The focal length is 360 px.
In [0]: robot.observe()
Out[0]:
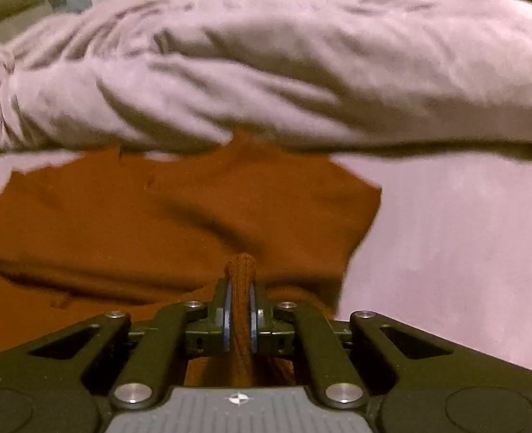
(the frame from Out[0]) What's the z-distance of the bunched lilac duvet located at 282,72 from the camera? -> Roughly 400mm
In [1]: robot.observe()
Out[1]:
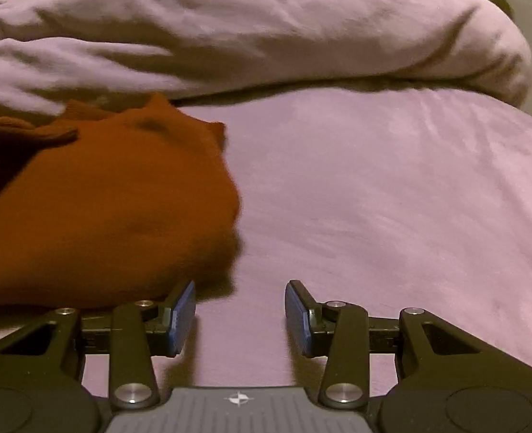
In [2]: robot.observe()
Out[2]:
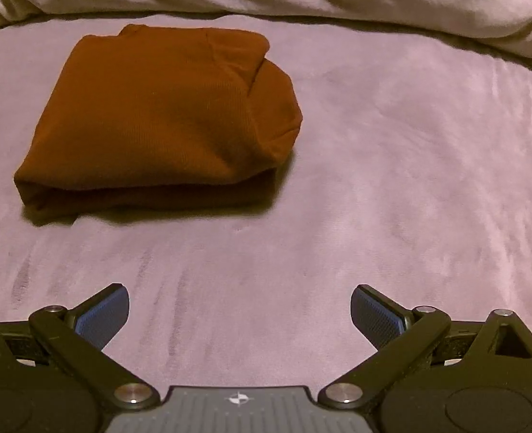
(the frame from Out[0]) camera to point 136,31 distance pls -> Roughly 686mm
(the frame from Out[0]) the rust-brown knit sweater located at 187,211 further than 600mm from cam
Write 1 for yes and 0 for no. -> 0
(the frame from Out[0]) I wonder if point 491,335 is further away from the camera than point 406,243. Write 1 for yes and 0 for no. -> 0
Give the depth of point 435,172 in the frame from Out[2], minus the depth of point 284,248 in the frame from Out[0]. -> 68mm
